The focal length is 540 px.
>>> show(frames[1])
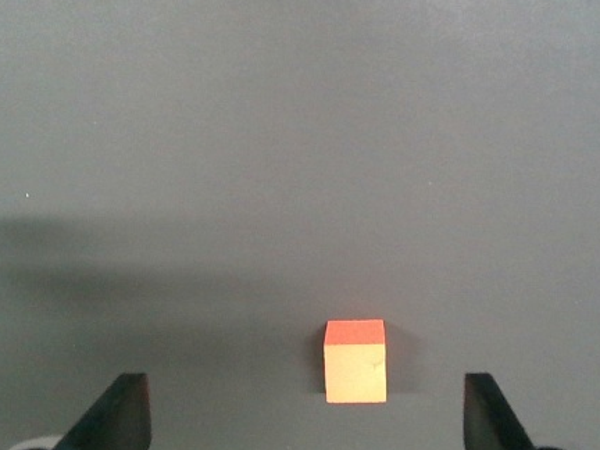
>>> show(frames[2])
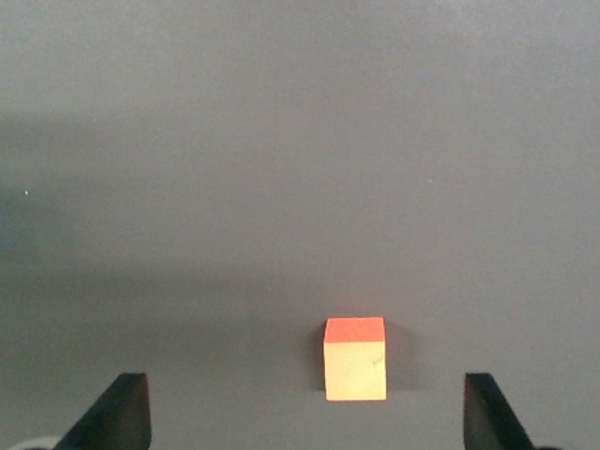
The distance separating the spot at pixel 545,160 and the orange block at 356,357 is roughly 11in.
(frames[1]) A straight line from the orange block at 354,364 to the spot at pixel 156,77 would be 14in long.
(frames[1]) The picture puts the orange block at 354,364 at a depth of 21in.
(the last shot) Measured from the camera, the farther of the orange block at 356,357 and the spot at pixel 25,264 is the spot at pixel 25,264.
